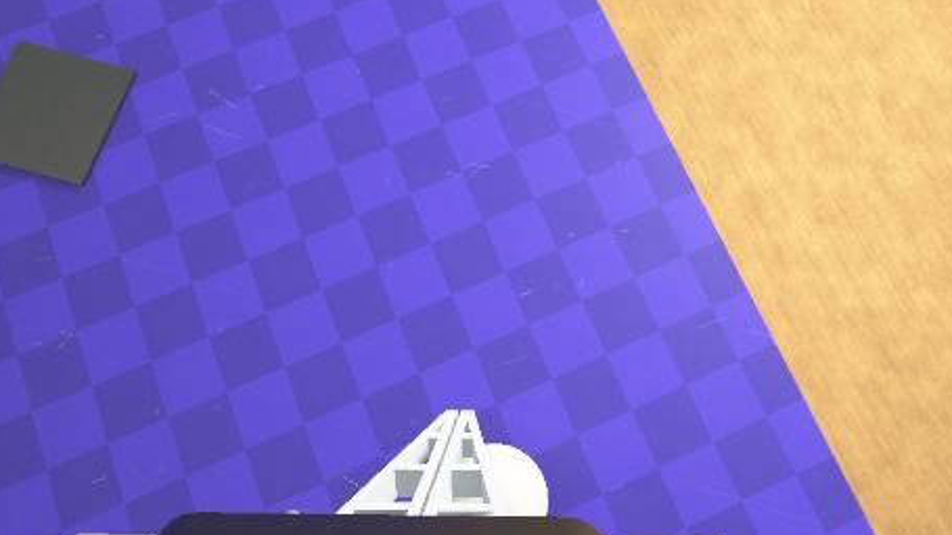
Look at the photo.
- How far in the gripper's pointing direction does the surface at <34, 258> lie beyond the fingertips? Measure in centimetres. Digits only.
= 18.7
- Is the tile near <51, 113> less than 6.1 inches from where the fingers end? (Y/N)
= N.
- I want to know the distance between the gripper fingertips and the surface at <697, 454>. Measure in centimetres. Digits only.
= 20.4
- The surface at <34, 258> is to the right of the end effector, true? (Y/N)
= N.
